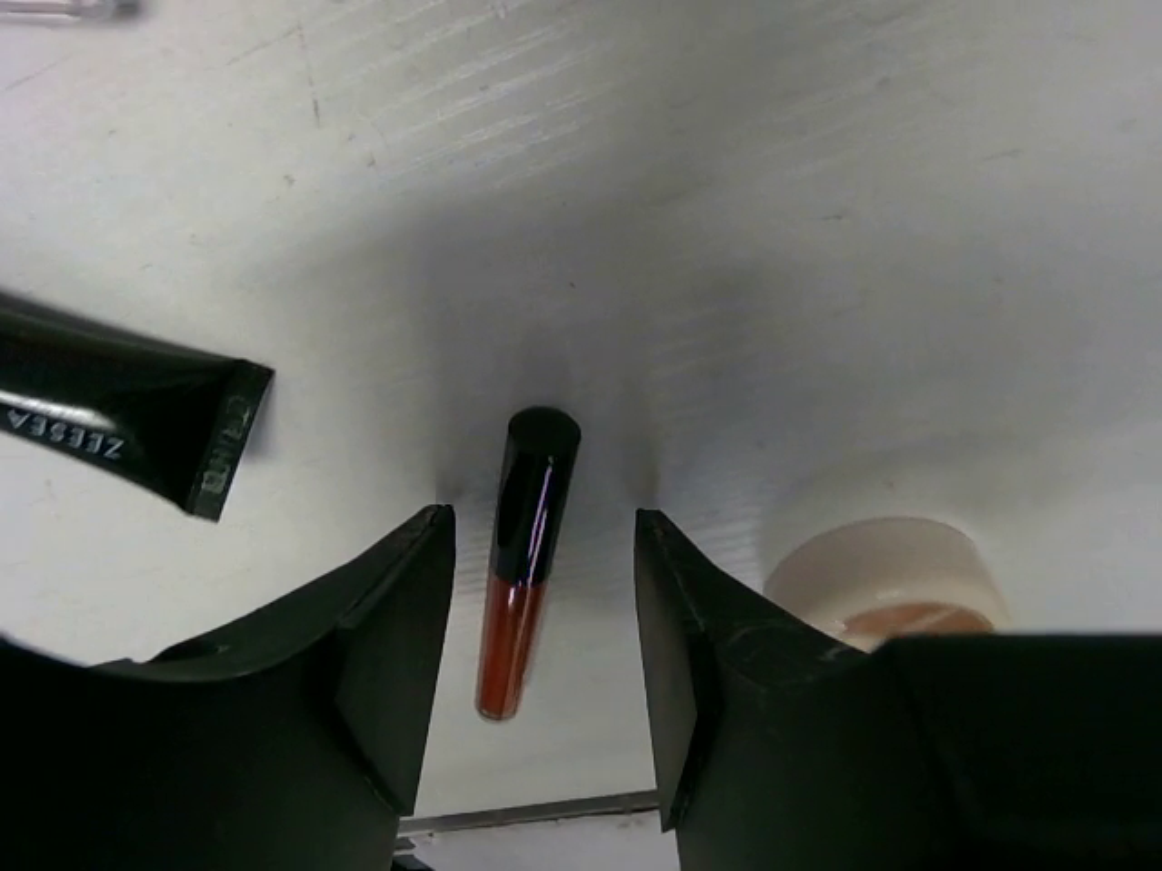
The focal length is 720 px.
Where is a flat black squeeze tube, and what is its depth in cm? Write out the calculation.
Position in the image: (128, 420)
Opposite edges: (99, 467), (136, 334)
Apparent size = √((136 - 99)² + (467 - 334)²) = 138 px
Physical size ≈ 2.4 cm
Depth = focal length · physical size / apparent size = 720 · 2.4 / 138 = 12.5 cm
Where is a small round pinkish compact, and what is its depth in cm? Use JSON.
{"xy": [888, 572], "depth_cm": 14.5}
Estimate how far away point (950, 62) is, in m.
0.090
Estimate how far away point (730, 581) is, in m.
0.102
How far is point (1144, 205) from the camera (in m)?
0.102
